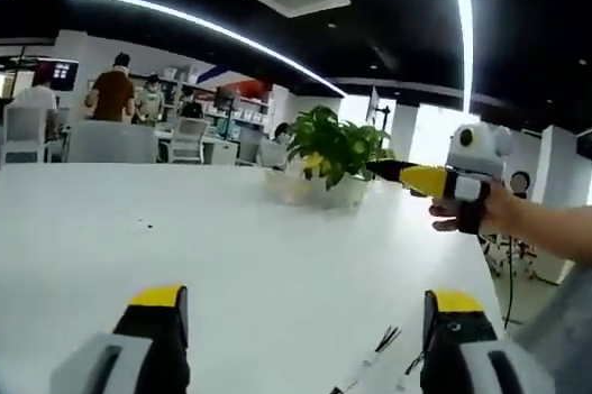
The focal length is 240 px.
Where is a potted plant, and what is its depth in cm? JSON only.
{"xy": [333, 148], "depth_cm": 72.1}
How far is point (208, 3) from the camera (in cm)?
261.9
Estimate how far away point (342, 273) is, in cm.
37.1
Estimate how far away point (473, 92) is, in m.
3.66
